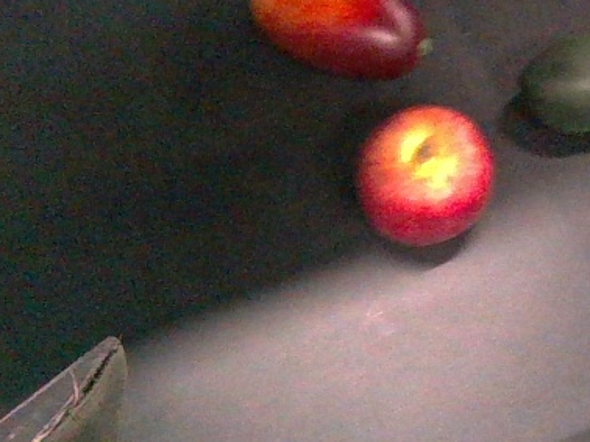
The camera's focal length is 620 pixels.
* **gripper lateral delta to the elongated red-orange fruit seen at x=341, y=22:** Left by 2mm
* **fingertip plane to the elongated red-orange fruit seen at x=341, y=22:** 333mm
